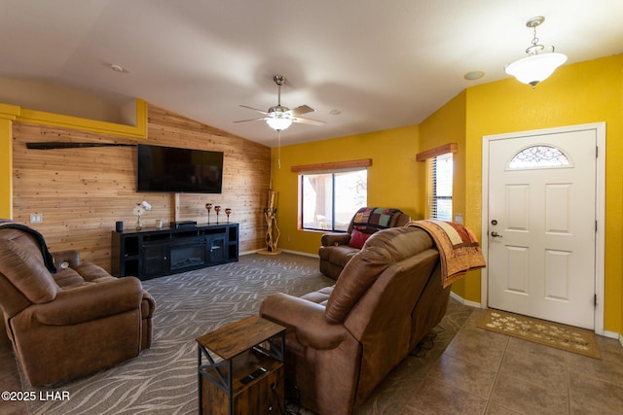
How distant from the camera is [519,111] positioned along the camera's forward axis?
296 centimetres

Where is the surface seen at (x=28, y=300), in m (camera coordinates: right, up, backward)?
(-1.82, -0.60, -1.75)

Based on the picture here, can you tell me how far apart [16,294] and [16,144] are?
3152 millimetres

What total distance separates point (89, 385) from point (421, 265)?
2.35 meters

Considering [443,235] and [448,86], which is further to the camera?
[448,86]

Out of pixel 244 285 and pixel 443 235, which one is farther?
pixel 244 285

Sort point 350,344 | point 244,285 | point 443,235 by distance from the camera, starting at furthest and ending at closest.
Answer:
point 244,285 → point 443,235 → point 350,344

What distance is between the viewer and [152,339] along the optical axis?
2463 millimetres

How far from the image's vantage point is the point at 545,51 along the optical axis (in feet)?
8.26

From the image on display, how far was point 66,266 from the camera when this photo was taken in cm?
302

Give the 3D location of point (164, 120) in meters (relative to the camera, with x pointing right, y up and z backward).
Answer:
(-2.63, 1.56, -4.85)

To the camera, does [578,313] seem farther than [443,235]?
Yes

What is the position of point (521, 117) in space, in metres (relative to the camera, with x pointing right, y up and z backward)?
(2.27, 0.98, -2.95)

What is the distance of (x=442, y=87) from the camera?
329 centimetres

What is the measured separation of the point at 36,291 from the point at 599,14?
4.39 meters

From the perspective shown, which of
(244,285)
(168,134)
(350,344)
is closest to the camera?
(350,344)

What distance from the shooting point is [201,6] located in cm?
230

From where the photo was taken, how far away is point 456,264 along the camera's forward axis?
71.6 inches

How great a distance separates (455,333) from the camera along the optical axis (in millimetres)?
2623

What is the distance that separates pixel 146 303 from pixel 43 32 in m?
3.04

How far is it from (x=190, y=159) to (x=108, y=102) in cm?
158

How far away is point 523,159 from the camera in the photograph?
2.98m

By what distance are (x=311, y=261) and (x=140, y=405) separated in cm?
393
